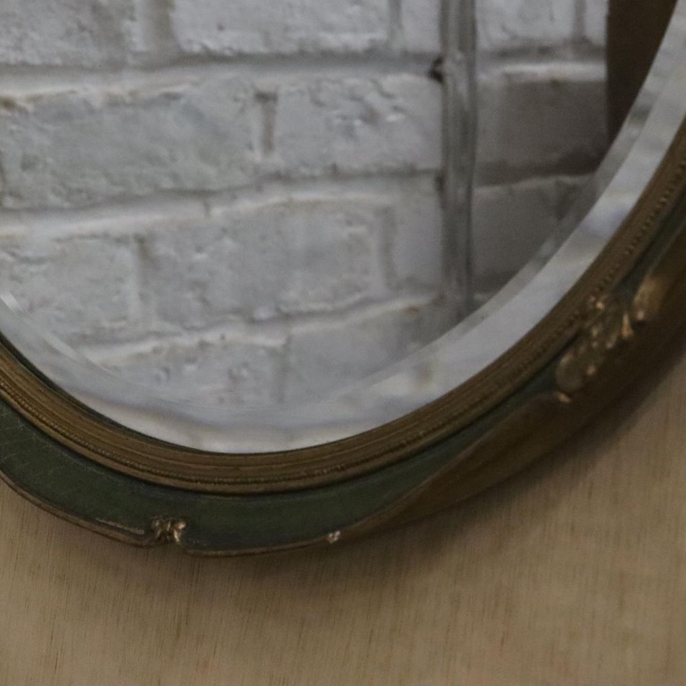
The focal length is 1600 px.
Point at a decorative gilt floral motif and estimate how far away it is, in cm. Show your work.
Pixel: (603, 337)
Edge pixels: (558, 389), (650, 283)
Size in the image = √((650 − 558)² + (389 − 283)²) = 140 px
Actual size ≈ 6.0 cm
Depth = focal length × actual size / size in the image = 1600 × 6.0 / 140 = 68.6 cm
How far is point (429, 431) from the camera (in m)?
0.74
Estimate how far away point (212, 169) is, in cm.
82.5
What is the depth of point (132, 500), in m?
0.84
